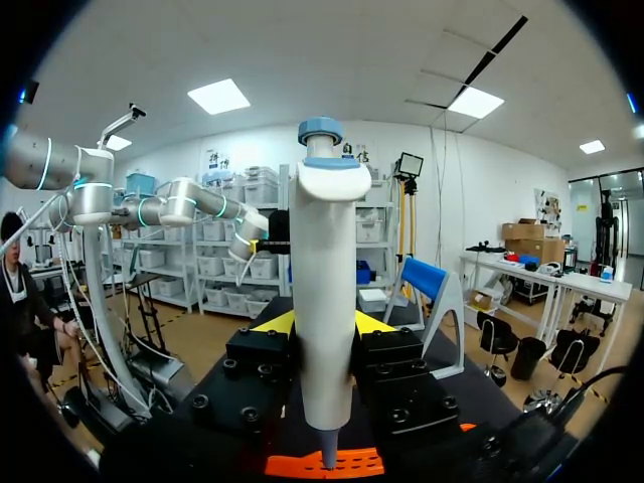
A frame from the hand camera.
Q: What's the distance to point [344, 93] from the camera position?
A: approximately 6.6 feet
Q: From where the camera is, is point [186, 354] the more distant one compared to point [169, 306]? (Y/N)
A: N
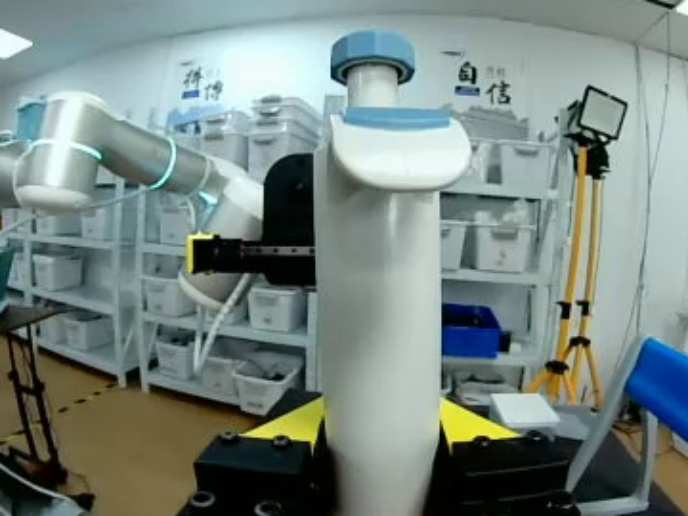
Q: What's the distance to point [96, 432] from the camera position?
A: approximately 5.6 feet
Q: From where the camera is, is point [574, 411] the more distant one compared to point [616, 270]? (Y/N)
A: N
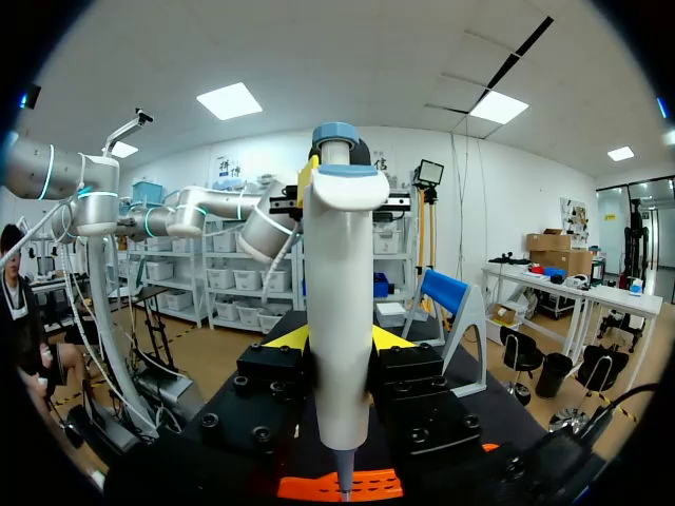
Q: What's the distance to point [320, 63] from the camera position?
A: approximately 4.8 feet
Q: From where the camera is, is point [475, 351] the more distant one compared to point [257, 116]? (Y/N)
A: N
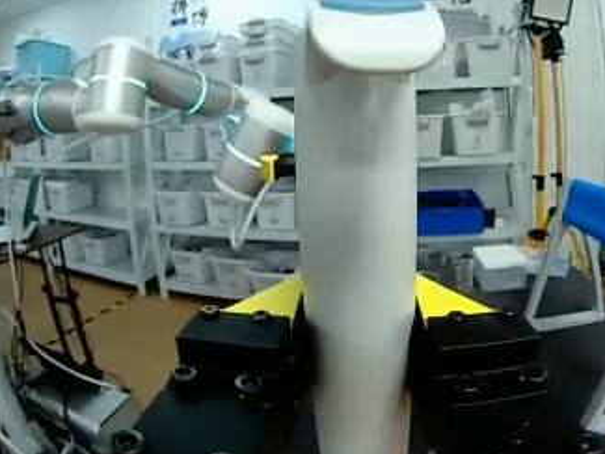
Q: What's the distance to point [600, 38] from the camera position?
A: approximately 6.4 feet
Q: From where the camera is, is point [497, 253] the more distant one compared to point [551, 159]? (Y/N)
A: N
